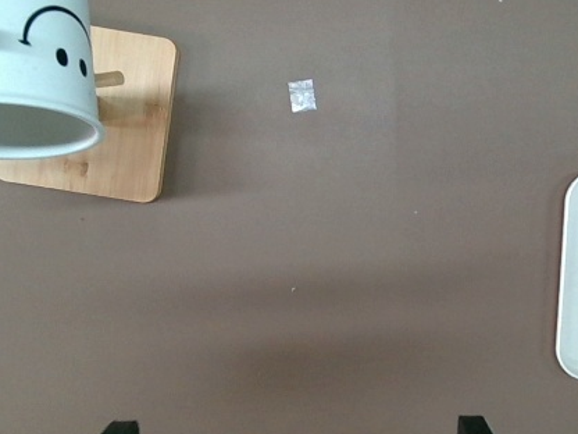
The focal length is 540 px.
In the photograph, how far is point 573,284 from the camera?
53.3cm

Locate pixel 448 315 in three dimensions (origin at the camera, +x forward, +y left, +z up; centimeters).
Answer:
(54.5, -16.5, -10.2)

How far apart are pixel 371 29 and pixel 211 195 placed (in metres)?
0.23

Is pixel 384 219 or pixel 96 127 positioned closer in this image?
pixel 96 127

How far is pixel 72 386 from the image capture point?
57.5 centimetres

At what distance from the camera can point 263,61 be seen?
1.766 ft

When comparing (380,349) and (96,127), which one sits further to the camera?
(380,349)

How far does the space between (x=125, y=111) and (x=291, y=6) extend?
192 millimetres

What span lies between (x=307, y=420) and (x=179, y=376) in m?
0.14

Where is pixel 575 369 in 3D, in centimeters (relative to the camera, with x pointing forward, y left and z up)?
(53.7, -30.2, -16.0)

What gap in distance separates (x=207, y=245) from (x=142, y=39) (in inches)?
8.23

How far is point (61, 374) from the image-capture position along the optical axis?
57.4 centimetres

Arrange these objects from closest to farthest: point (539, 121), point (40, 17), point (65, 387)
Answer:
point (40, 17)
point (539, 121)
point (65, 387)

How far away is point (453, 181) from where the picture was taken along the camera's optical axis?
0.54 m

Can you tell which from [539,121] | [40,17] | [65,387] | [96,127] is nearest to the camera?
[40,17]

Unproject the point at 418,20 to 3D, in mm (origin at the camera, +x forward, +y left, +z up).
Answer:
(526, -129, 195)

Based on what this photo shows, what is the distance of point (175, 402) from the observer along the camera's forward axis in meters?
0.57

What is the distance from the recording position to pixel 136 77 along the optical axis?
21.14 inches

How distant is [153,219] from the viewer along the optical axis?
556 millimetres

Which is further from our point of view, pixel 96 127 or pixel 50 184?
pixel 50 184

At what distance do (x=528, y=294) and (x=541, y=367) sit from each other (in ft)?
0.27

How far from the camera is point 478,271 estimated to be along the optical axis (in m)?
0.54

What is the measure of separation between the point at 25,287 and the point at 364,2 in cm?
44.6
